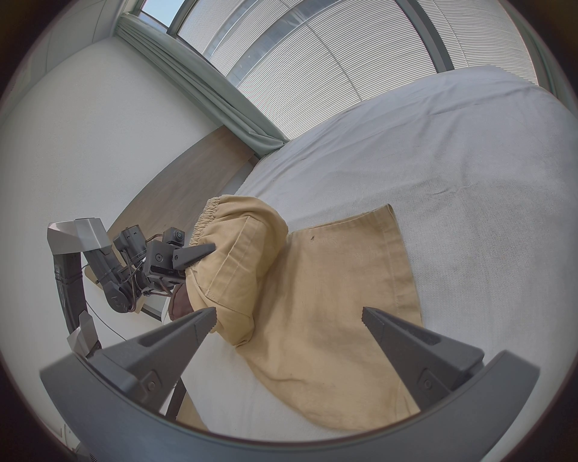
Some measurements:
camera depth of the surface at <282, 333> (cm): 19.9
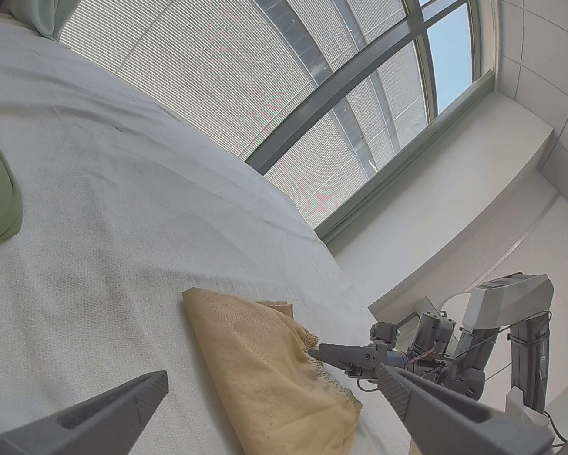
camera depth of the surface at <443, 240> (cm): 173.6
